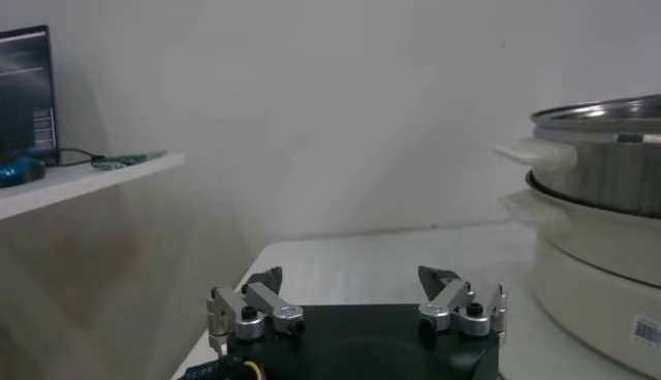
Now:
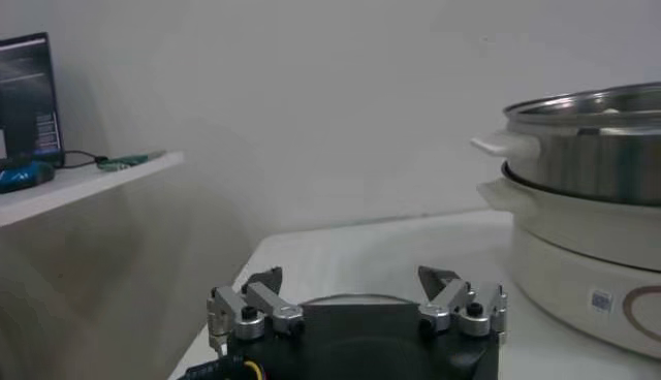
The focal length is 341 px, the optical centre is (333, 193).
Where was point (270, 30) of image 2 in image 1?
[278, 28]
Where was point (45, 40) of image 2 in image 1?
[46, 33]
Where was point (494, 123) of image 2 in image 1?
[509, 131]
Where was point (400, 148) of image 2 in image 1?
[410, 154]
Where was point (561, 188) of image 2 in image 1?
[598, 201]
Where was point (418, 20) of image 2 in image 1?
[433, 21]
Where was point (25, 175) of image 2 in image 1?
[11, 171]
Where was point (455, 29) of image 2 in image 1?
[472, 32]
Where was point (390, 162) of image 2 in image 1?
[400, 169]
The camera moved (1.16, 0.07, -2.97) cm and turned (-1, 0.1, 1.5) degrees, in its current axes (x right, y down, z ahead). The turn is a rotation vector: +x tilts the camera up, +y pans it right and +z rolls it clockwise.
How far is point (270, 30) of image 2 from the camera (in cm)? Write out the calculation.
In image 1: (278, 28)
Lens distortion: small
With the camera's turn undone = (278, 28) rotated by (1, -0.1, -1.5) degrees = (272, 22)
Disparity in y = 22 - 30 = -8 px, too small to triangulate
Depth by eye ≈ 64.5 cm
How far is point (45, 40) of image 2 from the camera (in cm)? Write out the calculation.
In image 1: (46, 33)
Lens distortion: small
With the camera's turn undone = (46, 33) rotated by (1, -0.1, -1.5) degrees = (38, 33)
Disparity in x = 38 - 45 = -7 px, too small to triangulate
Depth by eye ≈ 64.0 cm
